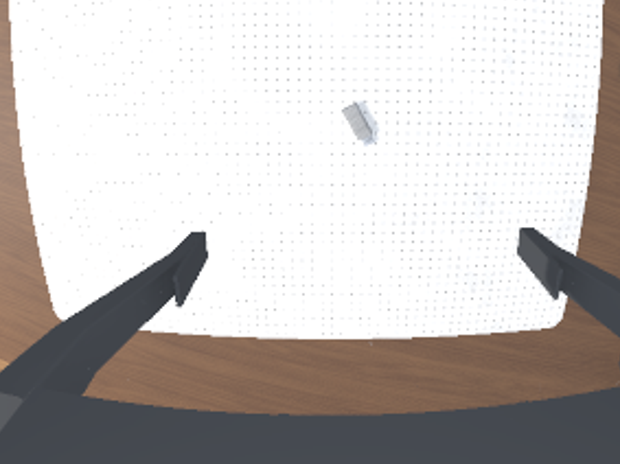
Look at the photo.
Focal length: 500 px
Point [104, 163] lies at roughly 39.6 centimetres from the camera.
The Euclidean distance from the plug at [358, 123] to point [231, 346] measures 24.1 centimetres.
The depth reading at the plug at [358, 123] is 36.6 centimetres.
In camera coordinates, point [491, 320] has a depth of 44.2 centimetres.
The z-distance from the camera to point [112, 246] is 42.7 centimetres.
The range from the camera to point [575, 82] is 35.2 centimetres.
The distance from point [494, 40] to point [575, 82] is 8.0 centimetres.
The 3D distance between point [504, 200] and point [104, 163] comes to 33.8 centimetres.
